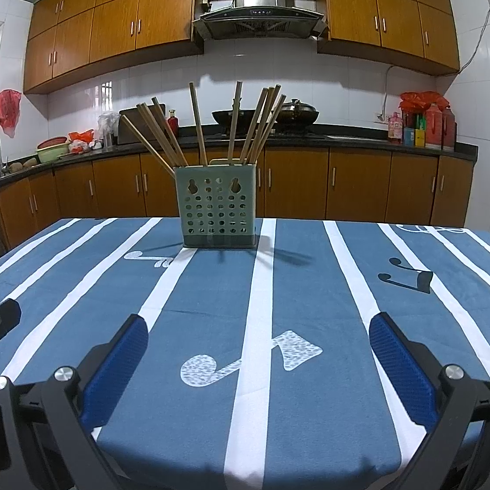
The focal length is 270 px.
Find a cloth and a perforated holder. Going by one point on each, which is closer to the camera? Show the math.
Cloth: at (259, 392), depth: about 20.2 cm
Perforated holder: at (215, 194), depth: about 42.2 cm
Comparison: 20.2 < 42.2
Closer: cloth
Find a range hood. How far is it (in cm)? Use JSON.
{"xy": [259, 13], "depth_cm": 122.6}
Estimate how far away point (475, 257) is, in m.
0.418
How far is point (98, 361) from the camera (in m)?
0.072
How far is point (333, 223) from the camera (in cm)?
57.9
